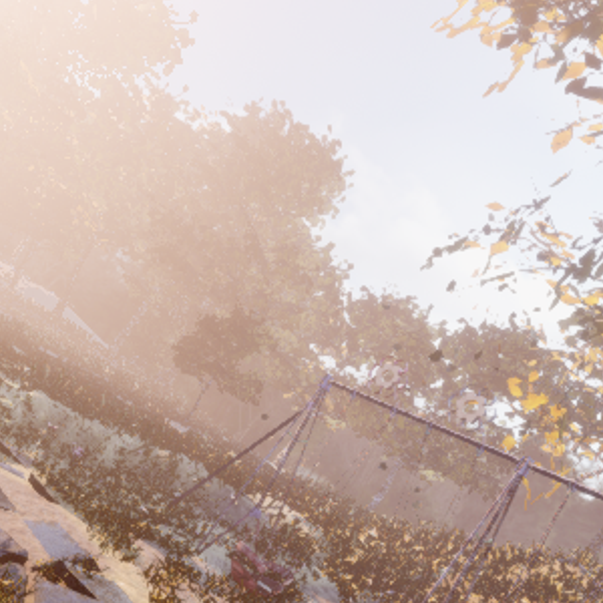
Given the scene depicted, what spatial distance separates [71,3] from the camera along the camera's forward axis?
6394 centimetres

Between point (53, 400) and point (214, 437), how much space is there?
2465 centimetres

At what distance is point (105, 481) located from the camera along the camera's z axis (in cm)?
1876

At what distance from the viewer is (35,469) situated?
53.3 ft

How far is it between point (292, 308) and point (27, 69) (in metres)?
30.0

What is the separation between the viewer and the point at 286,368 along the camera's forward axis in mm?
64959

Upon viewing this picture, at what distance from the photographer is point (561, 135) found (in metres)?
28.3

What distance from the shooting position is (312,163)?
196ft

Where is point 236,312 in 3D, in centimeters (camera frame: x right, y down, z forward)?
(-471, 95, 4512)

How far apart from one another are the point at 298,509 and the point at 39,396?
13302mm

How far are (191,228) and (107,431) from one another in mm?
32466

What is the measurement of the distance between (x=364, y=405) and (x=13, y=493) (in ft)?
136

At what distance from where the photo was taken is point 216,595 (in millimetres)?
14533

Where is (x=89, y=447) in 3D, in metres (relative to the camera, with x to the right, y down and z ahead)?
(-7.61, 5.23, 21.75)

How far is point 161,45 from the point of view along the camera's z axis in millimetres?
71267

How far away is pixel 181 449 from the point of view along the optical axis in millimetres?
26899

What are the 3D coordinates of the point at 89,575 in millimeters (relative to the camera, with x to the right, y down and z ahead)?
(-3786, 4947, 10520)

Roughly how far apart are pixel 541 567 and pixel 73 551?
23261 mm
